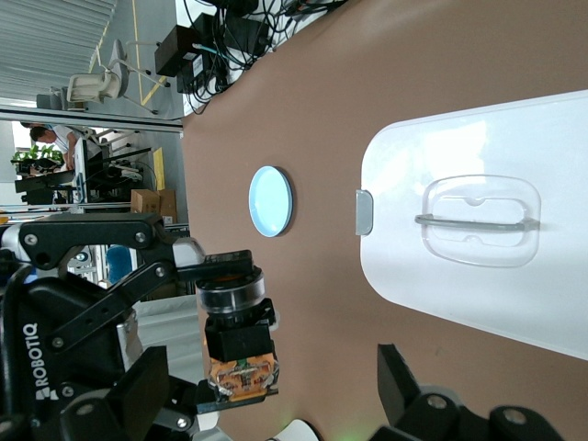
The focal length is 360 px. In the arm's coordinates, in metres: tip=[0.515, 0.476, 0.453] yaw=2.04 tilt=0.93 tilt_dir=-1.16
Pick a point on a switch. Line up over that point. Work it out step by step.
Switch: at (240, 344)
Going straight down, the gripper lands at: (529, 266)
Gap right in the picture ≈ -0.021 m
Gap up in the picture ≈ -0.003 m
Picture right, in the arm's axes = (cos(yaw), sin(yaw)) = (cos(2.04), sin(2.04)) = (-0.452, 0.892)
Picture up, in the arm's axes = (-sin(yaw), cos(yaw)) = (-0.892, -0.452)
Move = gap right × picture right + gap up × picture up = -0.021 × (-0.452, 0.892) + (-0.003) × (-0.892, -0.452) = (0.012, -0.017) m
Goal = tip + move = (0.515, 0.476) + (0.012, -0.017) = (0.527, 0.459) m
Length of the move = √(0.012² + (-0.017)²) = 0.021 m
Lined up to begin with (within 0.02 m)? 0.021 ≥ 0.02, so no
